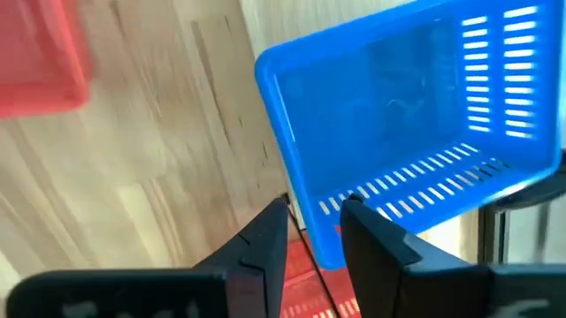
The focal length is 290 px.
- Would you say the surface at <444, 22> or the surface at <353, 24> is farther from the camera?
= surface at <444, 22>
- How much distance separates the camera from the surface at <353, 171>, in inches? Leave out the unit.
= 8.2
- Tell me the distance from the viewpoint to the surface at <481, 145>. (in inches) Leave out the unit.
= 7.8
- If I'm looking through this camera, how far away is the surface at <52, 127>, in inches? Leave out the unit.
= 7.4
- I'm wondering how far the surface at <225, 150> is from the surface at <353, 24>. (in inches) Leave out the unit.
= 5.5
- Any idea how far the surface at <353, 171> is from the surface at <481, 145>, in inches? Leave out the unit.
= 3.5
